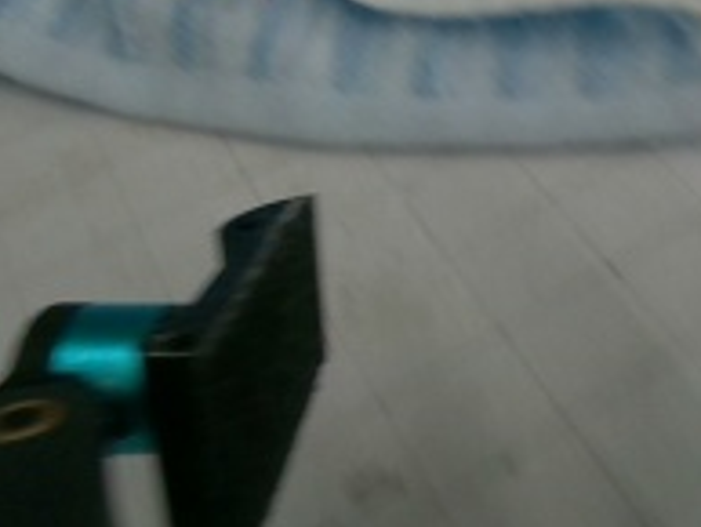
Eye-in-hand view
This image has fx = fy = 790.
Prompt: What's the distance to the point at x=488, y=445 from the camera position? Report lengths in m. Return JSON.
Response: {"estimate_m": 0.125}

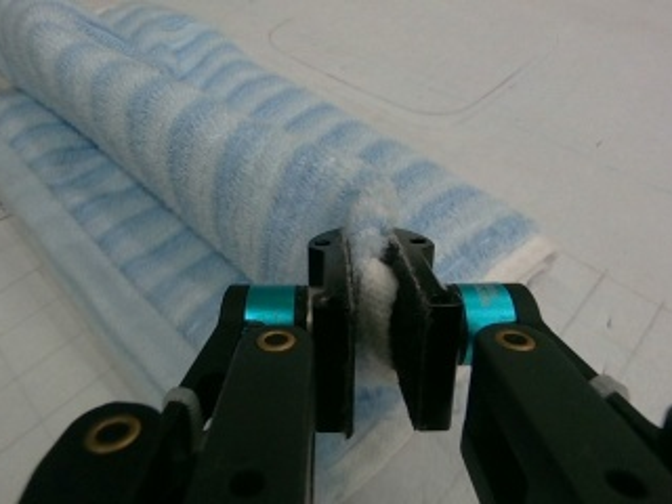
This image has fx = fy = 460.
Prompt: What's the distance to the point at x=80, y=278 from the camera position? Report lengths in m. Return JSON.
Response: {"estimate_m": 0.162}

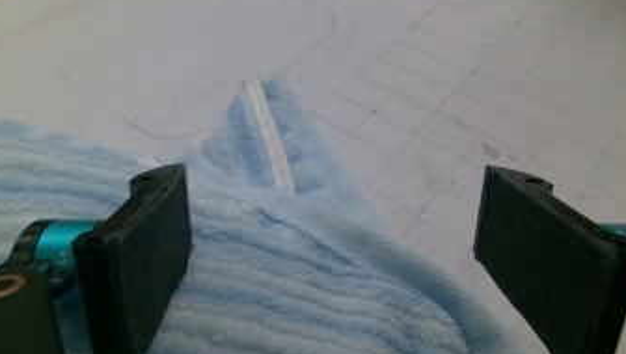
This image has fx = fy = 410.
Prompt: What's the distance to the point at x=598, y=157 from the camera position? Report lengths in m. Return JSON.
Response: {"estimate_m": 0.183}

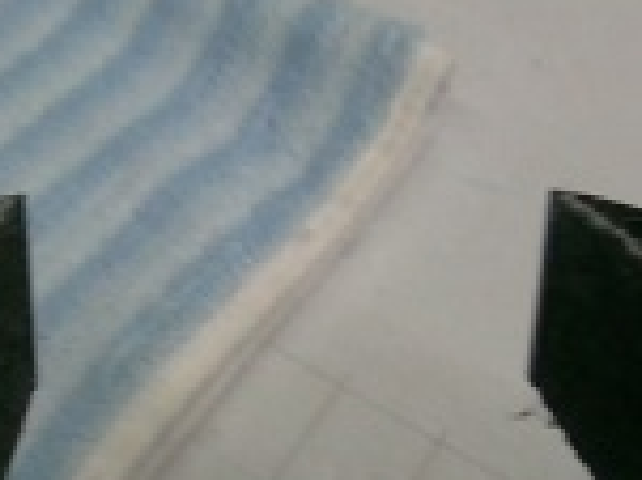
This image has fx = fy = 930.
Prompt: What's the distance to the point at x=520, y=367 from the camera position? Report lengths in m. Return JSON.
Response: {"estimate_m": 0.176}

